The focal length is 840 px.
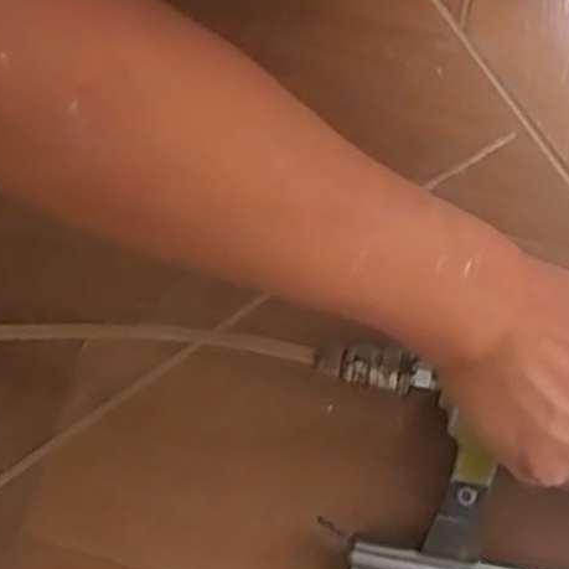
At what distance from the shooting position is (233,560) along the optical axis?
1.480 ft

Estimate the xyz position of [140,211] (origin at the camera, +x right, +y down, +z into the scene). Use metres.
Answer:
(-0.044, -0.024, 0.271)

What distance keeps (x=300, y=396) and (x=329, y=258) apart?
0.561 feet

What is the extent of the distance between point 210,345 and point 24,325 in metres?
0.10

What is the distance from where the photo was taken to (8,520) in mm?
481

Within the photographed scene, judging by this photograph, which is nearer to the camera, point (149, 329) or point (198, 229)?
point (198, 229)

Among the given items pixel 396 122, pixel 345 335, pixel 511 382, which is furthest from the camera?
pixel 396 122

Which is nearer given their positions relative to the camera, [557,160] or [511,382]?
[511,382]

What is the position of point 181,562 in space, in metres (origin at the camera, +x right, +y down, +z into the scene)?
(-0.049, 0.137, 0.455)

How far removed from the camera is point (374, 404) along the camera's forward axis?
0.46 m

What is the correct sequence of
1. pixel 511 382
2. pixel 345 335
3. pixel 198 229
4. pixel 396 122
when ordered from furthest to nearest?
pixel 396 122
pixel 345 335
pixel 511 382
pixel 198 229

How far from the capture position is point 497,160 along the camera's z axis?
464 millimetres

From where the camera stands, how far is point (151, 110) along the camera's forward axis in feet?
0.84

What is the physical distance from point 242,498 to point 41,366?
5.15 inches

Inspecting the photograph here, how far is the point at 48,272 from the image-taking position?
493mm

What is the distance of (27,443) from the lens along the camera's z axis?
0.48 meters

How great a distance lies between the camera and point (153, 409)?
474mm

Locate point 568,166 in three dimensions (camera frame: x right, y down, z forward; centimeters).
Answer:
(16.1, -6.6, 45.4)

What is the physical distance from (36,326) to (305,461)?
0.16 metres

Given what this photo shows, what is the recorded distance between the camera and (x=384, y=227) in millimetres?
317

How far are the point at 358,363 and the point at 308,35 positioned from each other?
201 mm

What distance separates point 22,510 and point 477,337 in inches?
10.57
